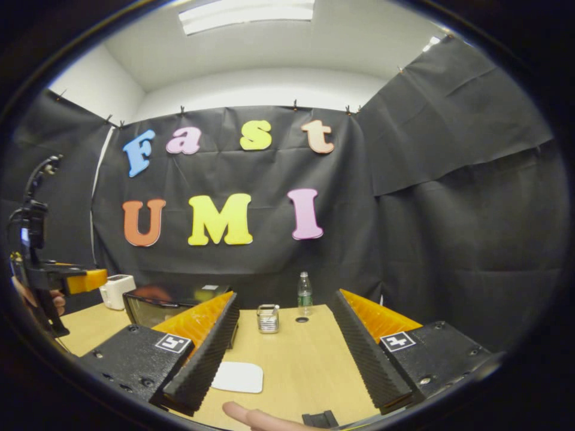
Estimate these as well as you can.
> Determine the distance from the point at column 173, row 290 to the point at column 376, row 266.
(a) 550 mm
(b) 1033 mm
(c) 293 mm
(b)
> Estimate the true distance between the point at column 427, row 315 and the point at column 416, row 288.
(a) 94 mm
(b) 28 mm
(c) 52 mm
(d) 172 mm
(d)
> What's the range from the camera to the point at column 356, row 214?
(a) 736 mm
(b) 2322 mm
(c) 1583 mm
(d) 1079 mm
(d)
> Now determine: the point at column 427, row 315 or the point at column 416, row 288, which is farther from the camera?
(a) the point at column 416, row 288
(b) the point at column 427, row 315
(a)
